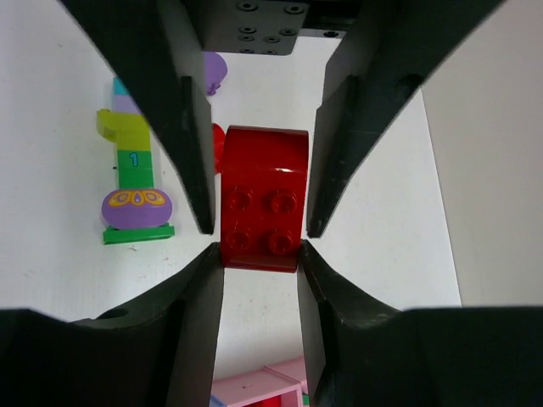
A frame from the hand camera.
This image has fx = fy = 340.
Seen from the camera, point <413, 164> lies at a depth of 0.573 meters.
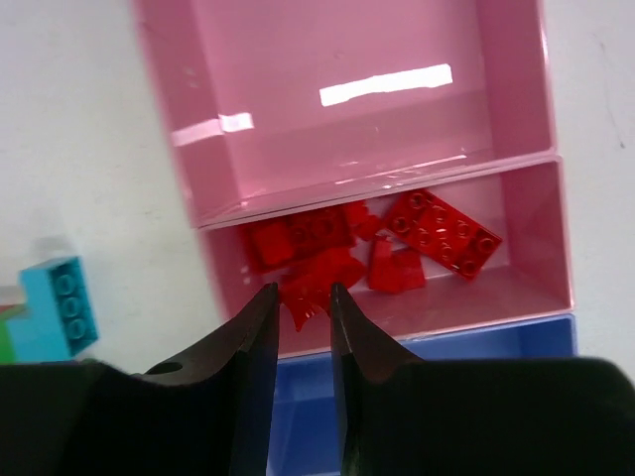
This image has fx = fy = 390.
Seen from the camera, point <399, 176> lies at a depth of 0.238 meters.
